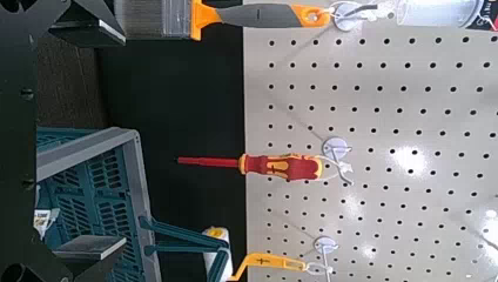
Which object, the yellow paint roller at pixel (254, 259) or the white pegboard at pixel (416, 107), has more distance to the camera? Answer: the yellow paint roller
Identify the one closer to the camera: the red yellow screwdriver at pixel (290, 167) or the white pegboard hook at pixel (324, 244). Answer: the red yellow screwdriver
